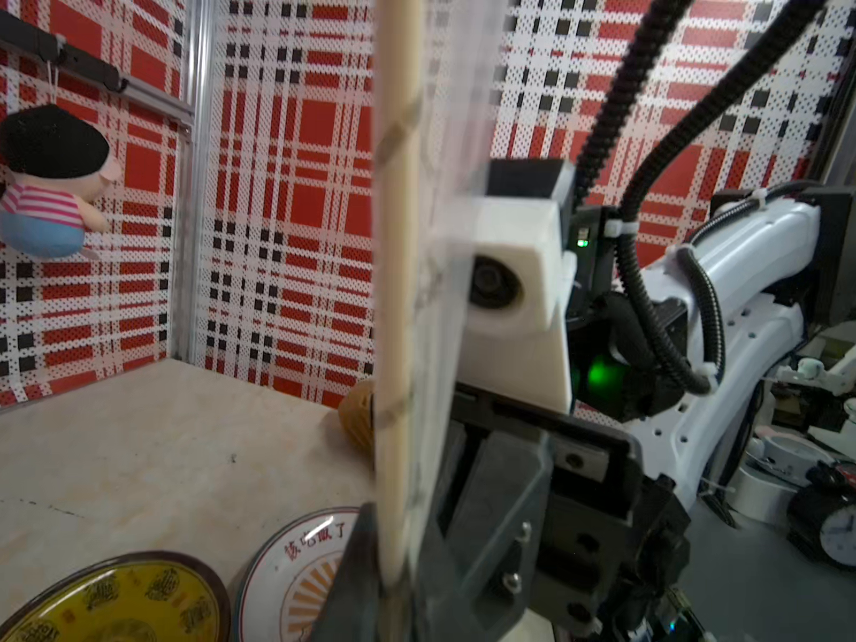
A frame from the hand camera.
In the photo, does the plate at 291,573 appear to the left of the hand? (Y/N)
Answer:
Y
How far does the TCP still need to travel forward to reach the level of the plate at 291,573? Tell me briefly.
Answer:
Roughly 132 mm.
